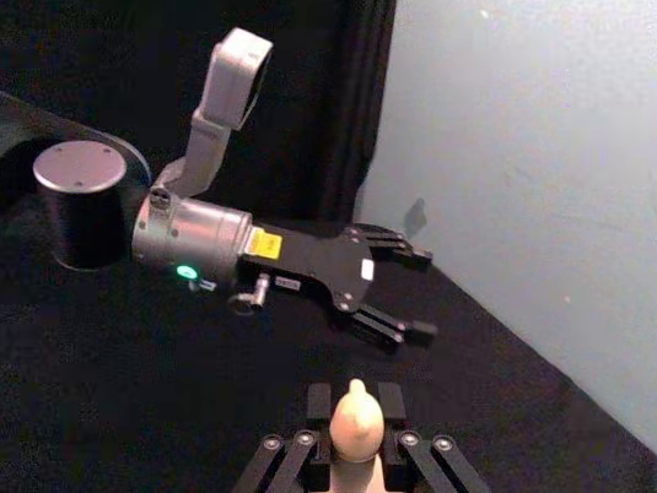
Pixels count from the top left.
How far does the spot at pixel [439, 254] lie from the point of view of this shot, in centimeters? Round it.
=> 76
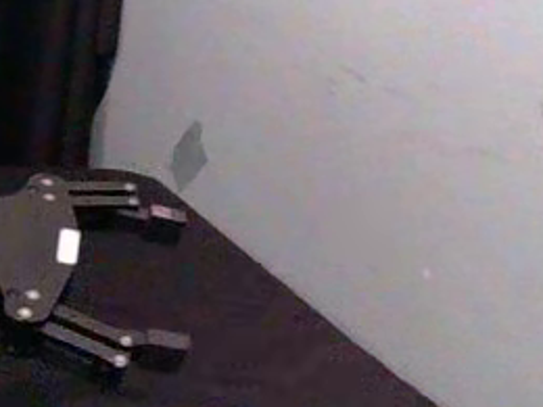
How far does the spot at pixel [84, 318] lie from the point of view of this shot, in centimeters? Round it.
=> 33
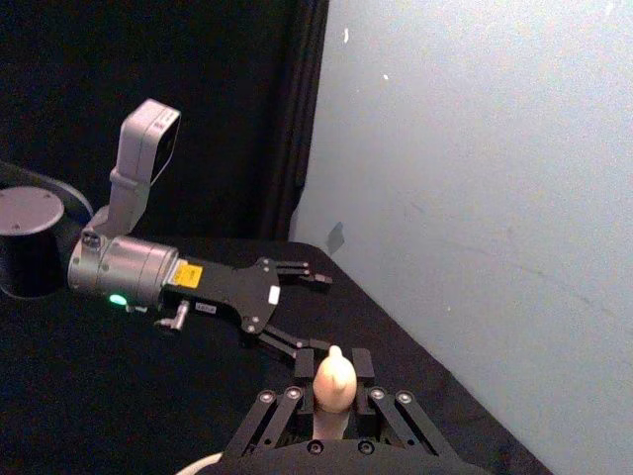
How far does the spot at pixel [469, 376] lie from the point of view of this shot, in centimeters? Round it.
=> 50
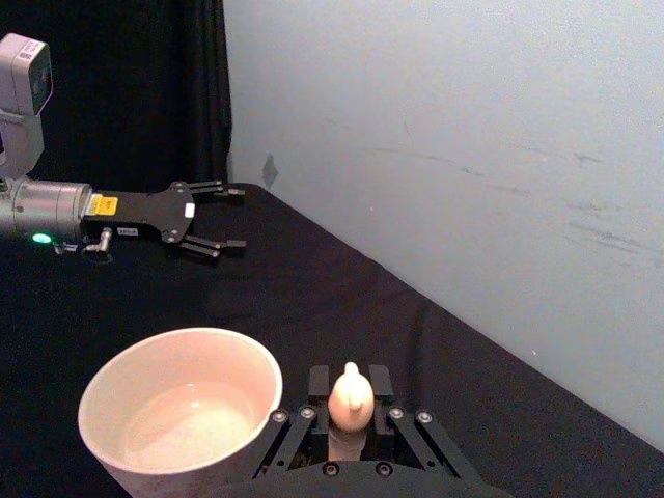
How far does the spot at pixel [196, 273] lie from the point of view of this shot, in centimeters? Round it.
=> 55
